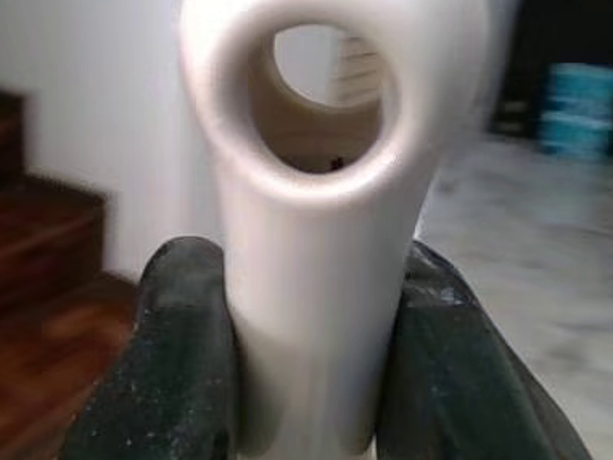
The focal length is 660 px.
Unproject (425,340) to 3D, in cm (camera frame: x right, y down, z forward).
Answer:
(1.4, 1.3, 7.5)

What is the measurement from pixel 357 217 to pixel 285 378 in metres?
0.023

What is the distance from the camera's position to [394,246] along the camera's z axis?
0.224 feet

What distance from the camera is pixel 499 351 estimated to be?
7.5cm

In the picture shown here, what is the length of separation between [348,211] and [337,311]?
0.49 inches

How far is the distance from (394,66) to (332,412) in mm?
42

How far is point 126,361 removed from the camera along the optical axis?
69 mm

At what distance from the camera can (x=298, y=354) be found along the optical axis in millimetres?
73

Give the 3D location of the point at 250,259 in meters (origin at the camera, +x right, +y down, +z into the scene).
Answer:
(-0.006, 0.003, 0.069)

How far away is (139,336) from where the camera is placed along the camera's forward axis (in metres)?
0.072

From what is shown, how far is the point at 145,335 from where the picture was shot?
0.235ft

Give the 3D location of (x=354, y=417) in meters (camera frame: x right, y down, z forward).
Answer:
(0.006, 0.024, 0.081)

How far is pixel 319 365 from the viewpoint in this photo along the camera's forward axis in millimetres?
74

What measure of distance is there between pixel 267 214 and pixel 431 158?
0.056 feet

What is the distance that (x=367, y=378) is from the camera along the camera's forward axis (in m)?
0.078

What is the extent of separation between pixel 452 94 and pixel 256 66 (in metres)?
0.020

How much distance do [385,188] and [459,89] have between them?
0.012 meters

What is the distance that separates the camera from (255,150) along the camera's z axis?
6.3 centimetres
